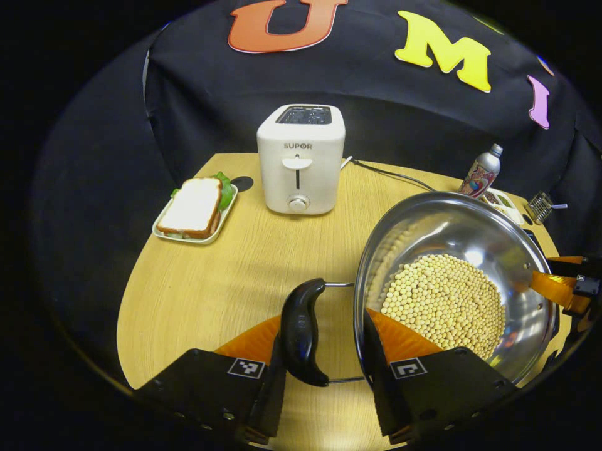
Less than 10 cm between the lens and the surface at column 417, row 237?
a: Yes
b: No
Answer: b
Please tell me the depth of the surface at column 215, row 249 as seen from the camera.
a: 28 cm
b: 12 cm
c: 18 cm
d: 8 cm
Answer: a
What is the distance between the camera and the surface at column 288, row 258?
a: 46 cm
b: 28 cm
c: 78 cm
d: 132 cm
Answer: b
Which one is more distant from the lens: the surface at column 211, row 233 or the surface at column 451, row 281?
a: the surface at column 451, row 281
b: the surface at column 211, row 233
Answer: b
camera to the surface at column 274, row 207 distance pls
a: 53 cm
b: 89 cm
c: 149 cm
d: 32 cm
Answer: d
